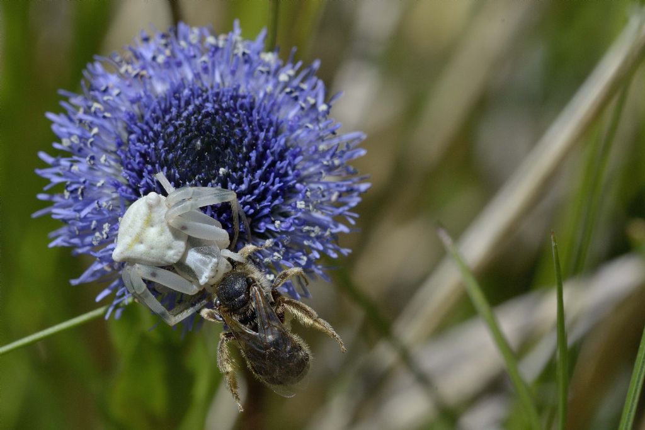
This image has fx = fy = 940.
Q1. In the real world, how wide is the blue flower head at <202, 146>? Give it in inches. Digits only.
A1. 0.8

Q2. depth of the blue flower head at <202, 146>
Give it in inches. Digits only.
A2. 2.3

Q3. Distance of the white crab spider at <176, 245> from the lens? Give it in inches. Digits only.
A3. 2.2

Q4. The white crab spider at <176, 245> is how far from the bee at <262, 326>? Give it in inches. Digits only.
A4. 0.3

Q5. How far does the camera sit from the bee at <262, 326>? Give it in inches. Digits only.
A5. 2.2

